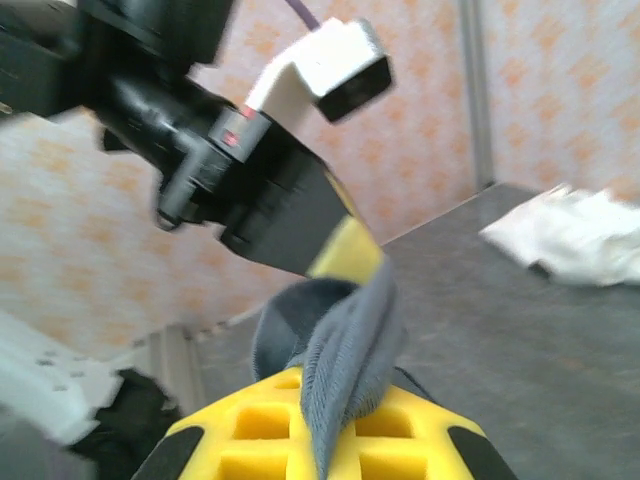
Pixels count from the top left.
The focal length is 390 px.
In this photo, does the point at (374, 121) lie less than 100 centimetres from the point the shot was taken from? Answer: yes
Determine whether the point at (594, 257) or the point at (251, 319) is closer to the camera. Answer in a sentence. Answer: It looks like the point at (594, 257) is nearer.
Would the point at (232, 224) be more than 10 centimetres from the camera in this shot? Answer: yes
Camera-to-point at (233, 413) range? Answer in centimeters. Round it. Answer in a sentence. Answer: Its depth is about 7 centimetres.
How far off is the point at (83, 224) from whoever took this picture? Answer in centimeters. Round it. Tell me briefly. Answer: 61 centimetres, roughly.
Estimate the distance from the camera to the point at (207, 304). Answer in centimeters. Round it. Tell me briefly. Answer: Somewhere near 75 centimetres.
